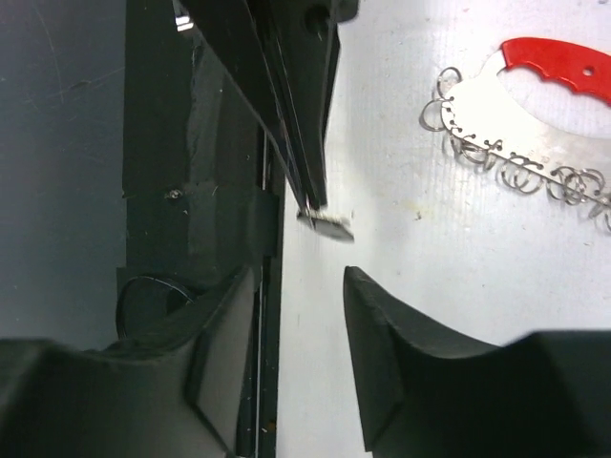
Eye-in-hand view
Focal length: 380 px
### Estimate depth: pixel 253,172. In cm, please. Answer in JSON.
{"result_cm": 31.8}

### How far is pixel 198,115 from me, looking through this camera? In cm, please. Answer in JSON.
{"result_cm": 32.7}

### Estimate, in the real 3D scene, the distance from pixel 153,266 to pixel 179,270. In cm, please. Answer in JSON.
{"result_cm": 2.8}

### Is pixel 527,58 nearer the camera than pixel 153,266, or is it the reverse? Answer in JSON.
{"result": "pixel 527,58"}

